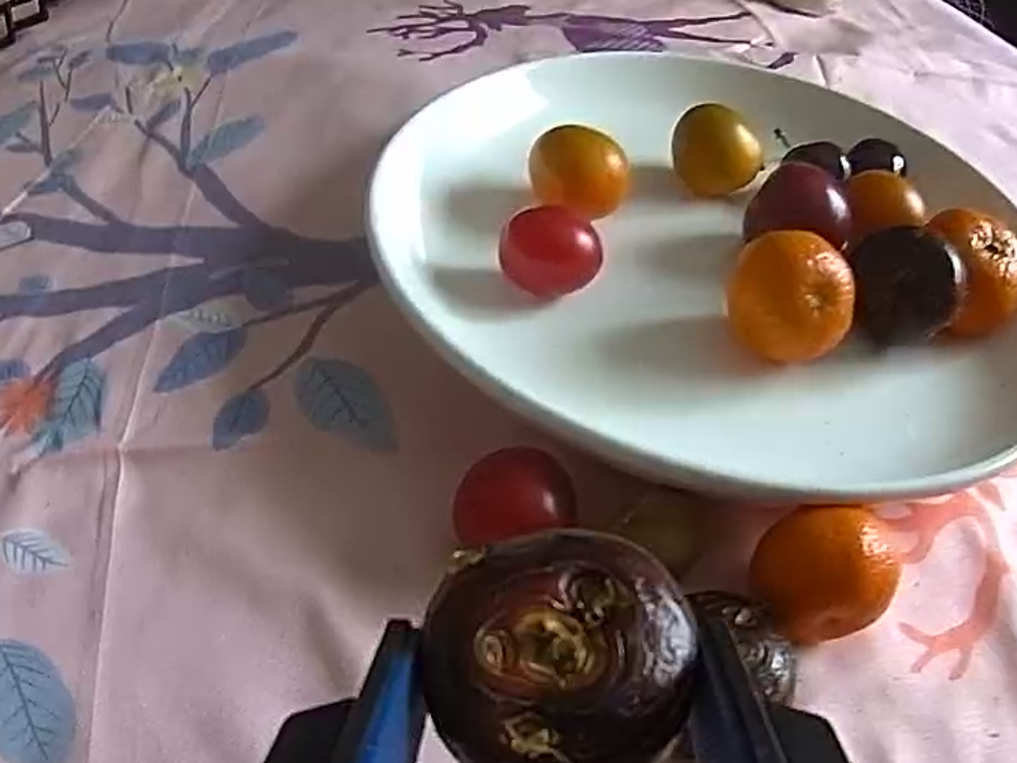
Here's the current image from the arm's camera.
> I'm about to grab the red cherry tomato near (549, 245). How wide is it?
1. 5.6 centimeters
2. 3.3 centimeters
2
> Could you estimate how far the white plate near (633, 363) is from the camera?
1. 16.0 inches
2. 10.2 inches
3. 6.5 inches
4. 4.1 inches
2
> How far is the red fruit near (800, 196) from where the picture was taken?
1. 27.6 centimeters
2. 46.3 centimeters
1
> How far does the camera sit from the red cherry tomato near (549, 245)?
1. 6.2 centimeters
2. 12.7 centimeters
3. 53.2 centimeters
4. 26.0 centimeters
4
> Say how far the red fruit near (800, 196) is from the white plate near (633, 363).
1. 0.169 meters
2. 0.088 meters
2
